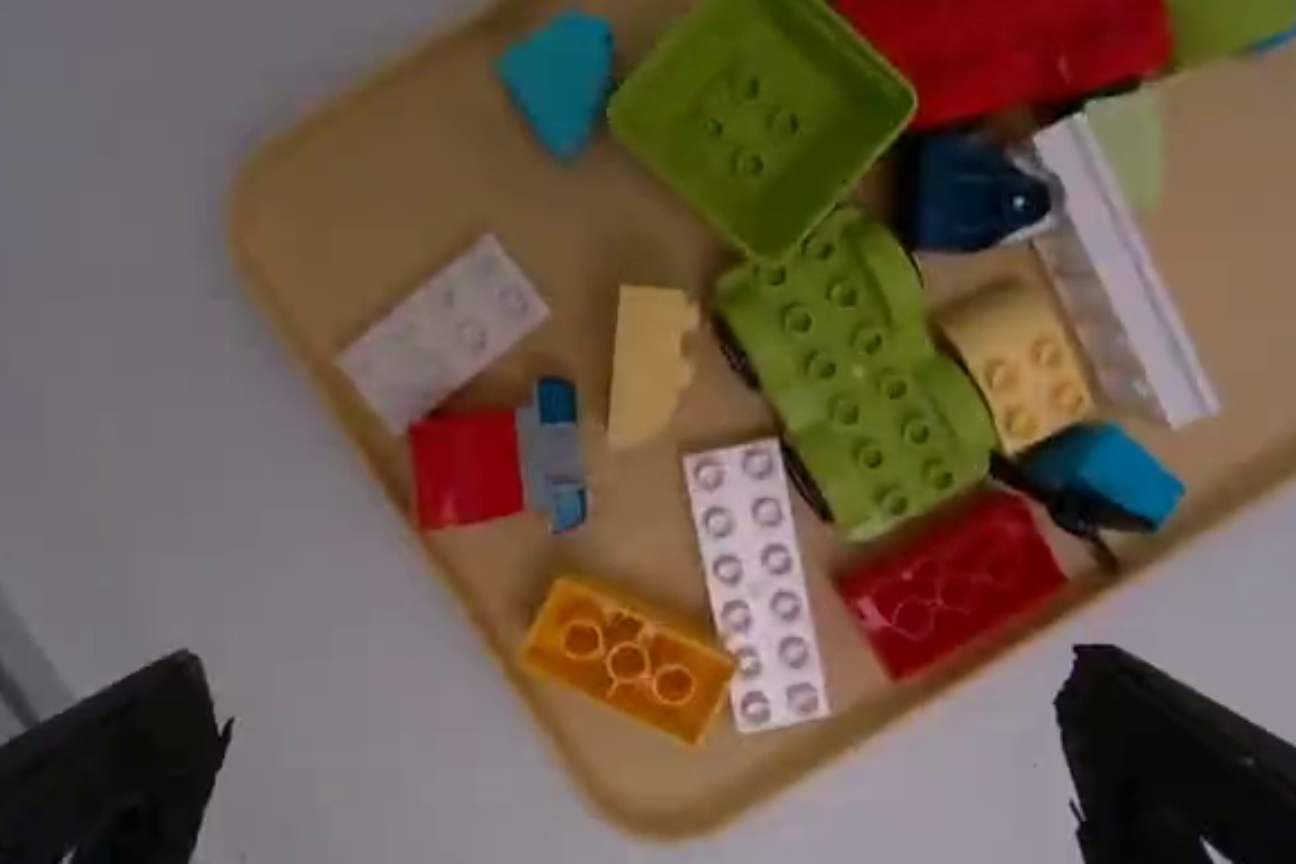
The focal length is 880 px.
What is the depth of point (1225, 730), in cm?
7.2
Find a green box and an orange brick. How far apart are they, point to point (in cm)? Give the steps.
Green box: at (760, 108), depth ≈ 26.0 cm
Orange brick: at (627, 660), depth ≈ 27.6 cm
Gap in the image plane ≈ 17.4 cm
Depth gap = 27.6 − 26.0 = 1.6 cm
Straight-line distance = √(gap in the image plane² + depth gap²) = √(17.4² + 1.6²) = 17.5 cm
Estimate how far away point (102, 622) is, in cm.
29.1
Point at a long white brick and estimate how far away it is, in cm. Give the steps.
Location: (755, 586)
Edges: (728, 448), (787, 726)
Size in pixels = √((787 − 728)² + (726 − 448)²) = 284 px
Actual size ≈ 9.6 cm
Depth = focal length × actual size / size in pixels = 880 × 9.6 / 284 = 29.7 cm
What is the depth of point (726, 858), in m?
0.307
